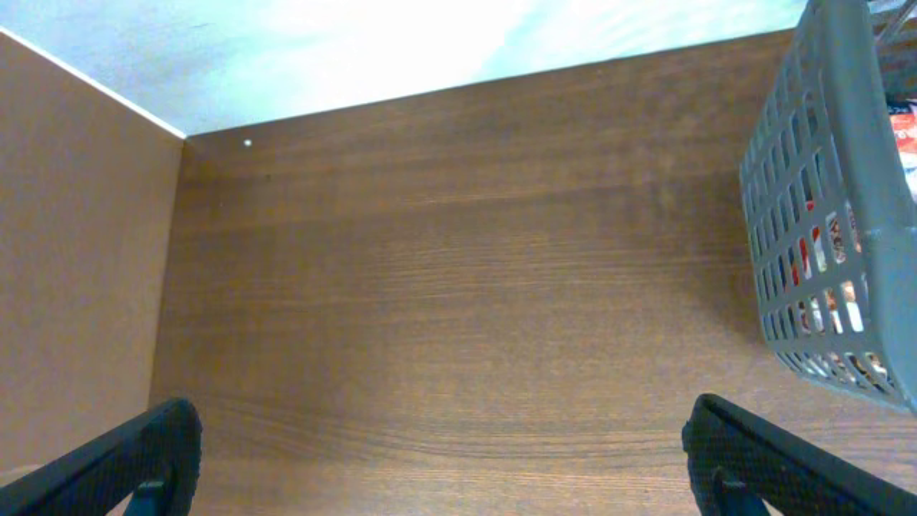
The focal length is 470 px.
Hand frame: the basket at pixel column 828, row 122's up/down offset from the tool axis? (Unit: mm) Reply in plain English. Looks like 36 mm up.
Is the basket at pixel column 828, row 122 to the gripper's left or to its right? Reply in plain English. For the basket at pixel column 828, row 122, it's right.
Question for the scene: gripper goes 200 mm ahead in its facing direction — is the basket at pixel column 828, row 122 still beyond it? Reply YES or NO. NO.
